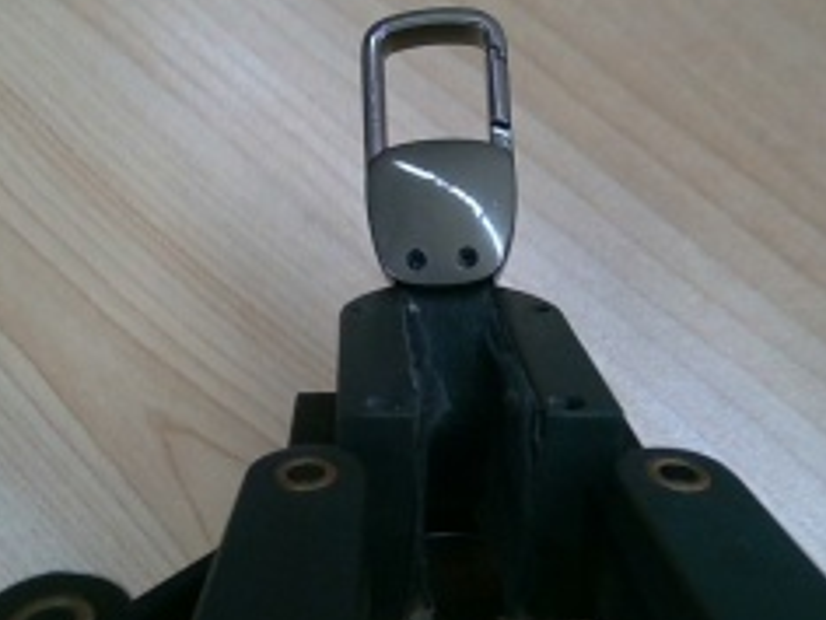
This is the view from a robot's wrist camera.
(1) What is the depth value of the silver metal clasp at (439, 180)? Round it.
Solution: Approximately 8 cm
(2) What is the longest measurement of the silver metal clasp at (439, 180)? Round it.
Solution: Approximately 3 cm
